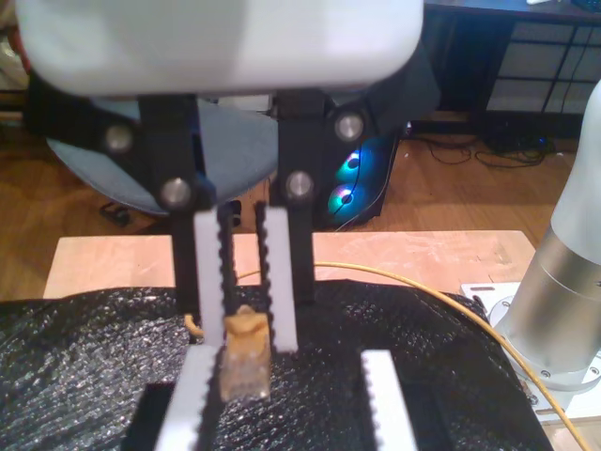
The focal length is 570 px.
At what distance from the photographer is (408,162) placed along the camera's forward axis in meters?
2.466

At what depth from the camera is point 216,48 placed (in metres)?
0.116

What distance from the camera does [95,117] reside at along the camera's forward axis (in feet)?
0.454

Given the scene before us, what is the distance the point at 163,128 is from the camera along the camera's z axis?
134 mm

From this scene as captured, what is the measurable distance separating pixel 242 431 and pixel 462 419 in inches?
7.44

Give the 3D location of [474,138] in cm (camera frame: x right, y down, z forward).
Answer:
(80.6, -42.4, 268.0)

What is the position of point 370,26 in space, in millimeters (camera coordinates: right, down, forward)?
(14, -41, 115)

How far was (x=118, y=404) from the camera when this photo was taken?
1.549 feet

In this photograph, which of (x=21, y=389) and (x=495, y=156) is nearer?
(x=21, y=389)

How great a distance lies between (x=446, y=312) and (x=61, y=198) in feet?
5.997

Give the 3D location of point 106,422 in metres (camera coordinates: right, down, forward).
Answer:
(-0.155, 0.153, 0.460)

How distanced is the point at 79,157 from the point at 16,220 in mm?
772

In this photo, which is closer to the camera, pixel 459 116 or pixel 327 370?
pixel 327 370

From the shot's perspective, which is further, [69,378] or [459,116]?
[459,116]

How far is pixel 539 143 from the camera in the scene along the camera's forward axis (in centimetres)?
270.0

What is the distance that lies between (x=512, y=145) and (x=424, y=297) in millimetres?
2269

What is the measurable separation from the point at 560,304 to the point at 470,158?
6.744 feet

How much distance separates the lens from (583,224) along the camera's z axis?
503 millimetres

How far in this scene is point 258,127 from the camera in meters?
1.539

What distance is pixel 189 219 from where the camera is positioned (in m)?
0.143

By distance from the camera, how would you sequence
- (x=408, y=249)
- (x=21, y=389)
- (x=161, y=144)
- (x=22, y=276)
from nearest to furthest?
(x=161, y=144), (x=21, y=389), (x=408, y=249), (x=22, y=276)

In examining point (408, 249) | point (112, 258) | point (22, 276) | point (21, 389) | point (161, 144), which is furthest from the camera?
point (22, 276)

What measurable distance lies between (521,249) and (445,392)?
14.76 inches
